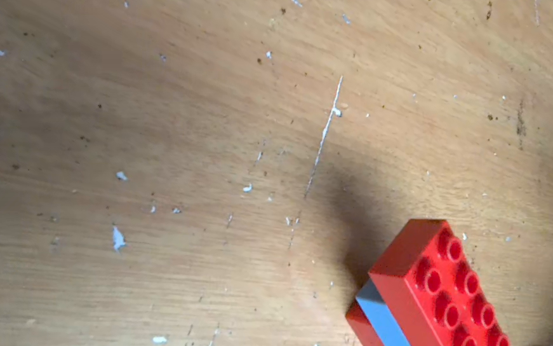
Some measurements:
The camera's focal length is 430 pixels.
Q1. What is the depth value of the spot at pixel <199, 8>? Use a full sentence.
A1. The camera is separated from the spot at pixel <199, 8> by 7.1 in.

Q2. which one closer to camera, the spot at pixel <44, 285> or the spot at pixel <225, 141>? Use a full sentence.
A2. Between the spot at pixel <225, 141> and the spot at pixel <44, 285>, the nearer to the camera turns out to be the spot at pixel <44, 285>.

Q3. Find the distance between the spot at pixel <494, 244> and the camera. Use a full sentence.
A3. The spot at pixel <494, 244> has a depth from the camera of 10.8 in.

Q4. Given the spot at pixel <433, 160> and the spot at pixel <126, 140>, return the one closer to the camera. Use a full sentence.
A4. Between the spot at pixel <433, 160> and the spot at pixel <126, 140>, the one that comes first in depth is the spot at pixel <126, 140>.

Q5. how far away is the spot at pixel <43, 42> from the camera in this shot
Use a full sentence.
A5. Seen from the camera, the spot at pixel <43, 42> lies at a depth of 5.9 in.

Q6. Give the 3D distance separating the spot at pixel <494, 244> and the spot at pixel <126, 140>. Use a full sentence.
A6. The estimated distance from the spot at pixel <126, 140> to the spot at pixel <494, 244> is 9.3 in.

